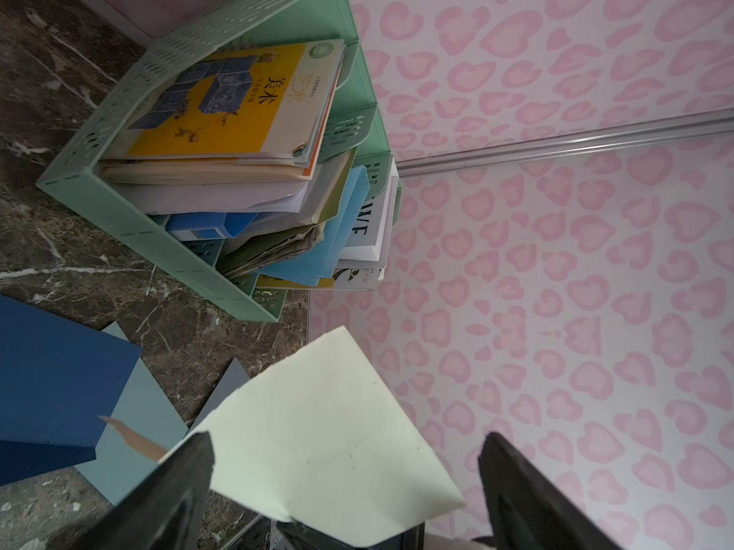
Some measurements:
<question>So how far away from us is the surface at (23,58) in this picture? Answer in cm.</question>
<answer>~27.8 cm</answer>
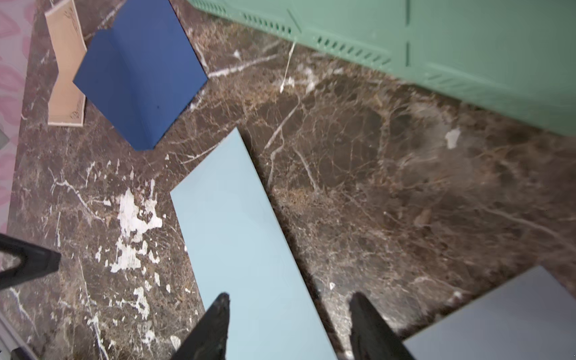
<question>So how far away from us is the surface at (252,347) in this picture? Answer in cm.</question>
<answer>~18.9 cm</answer>
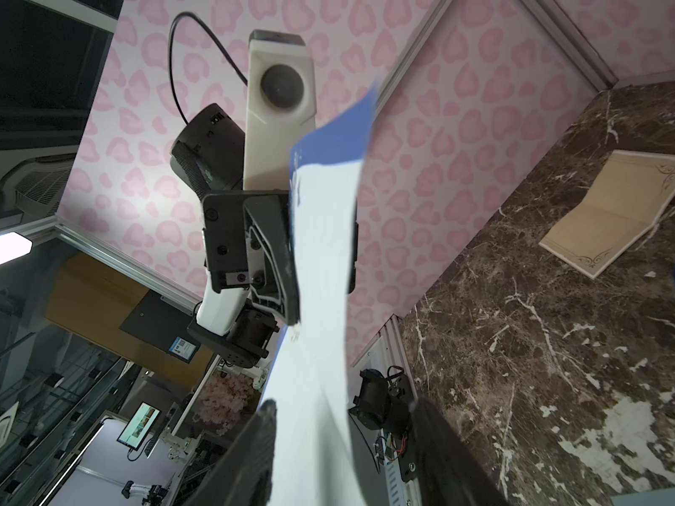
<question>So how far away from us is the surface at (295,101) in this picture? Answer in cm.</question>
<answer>~15.6 cm</answer>
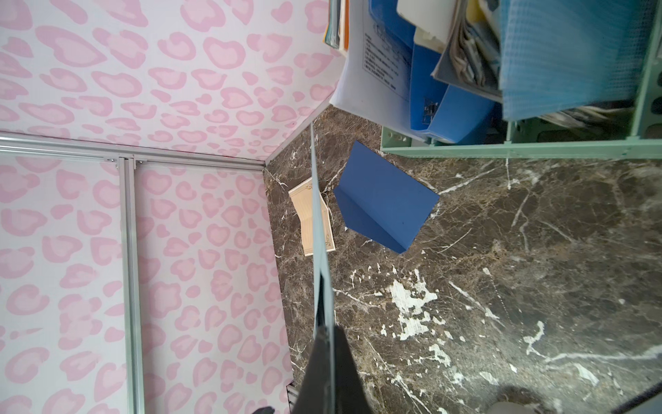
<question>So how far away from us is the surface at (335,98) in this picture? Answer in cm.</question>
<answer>~18.7 cm</answer>
